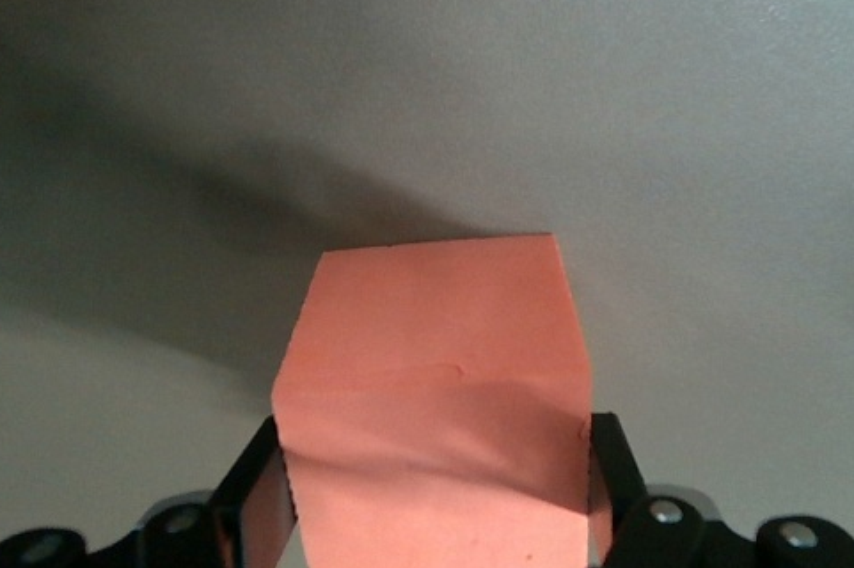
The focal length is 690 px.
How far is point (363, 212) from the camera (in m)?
0.179
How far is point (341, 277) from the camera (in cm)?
16.8
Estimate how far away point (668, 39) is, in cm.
16.4
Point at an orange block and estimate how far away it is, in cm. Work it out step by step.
Position in the image: (432, 394)
Opposite edges: (279, 428), (589, 407)
Apparent size = sqrt((589 - 279)^2 + (428 - 407)^2) = 311 px
Actual size: about 5.9 cm
Distance = focal length * actual size / apparent size = 690 * 5.9 / 311 = 13.1 cm
